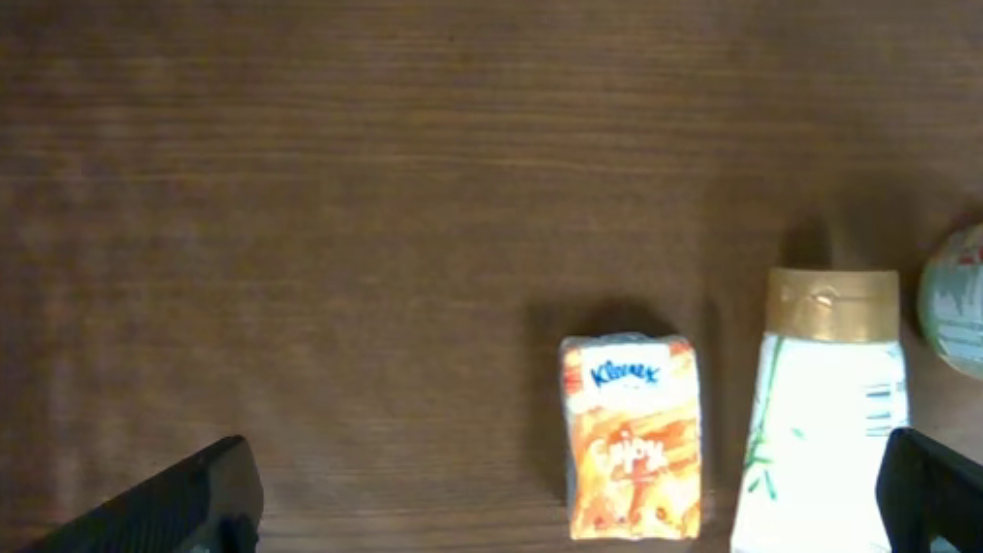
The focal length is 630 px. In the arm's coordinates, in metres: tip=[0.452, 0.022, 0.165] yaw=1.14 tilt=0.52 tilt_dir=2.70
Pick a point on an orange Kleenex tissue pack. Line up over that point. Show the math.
Orange Kleenex tissue pack: pixel (631, 371)
Going straight down, the gripper lands at: (566, 359)
Gap right in the image ≈ 0.025 m
Gap up in the image ≈ -0.004 m
Image right, in the arm's axes = (cos(yaw), sin(yaw)) = (cos(1.14), sin(1.14)) = (0.418, 0.909)
Image up, in the arm's axes = (-sin(yaw), cos(yaw)) = (-0.909, 0.418)
Move = gap right · image right + gap up · image up = 0.025 · (0.418, 0.909) + (-0.004) · (-0.909, 0.418) = (0.014, 0.021) m
Target = tip + move = (0.452, 0.022) + (0.014, 0.021) = (0.466, 0.043) m
Distance to move = √(0.014² + 0.021²) = 0.025 m
Lined up to begin with (within 0.02 m)? 0.025 ≥ 0.02, so no
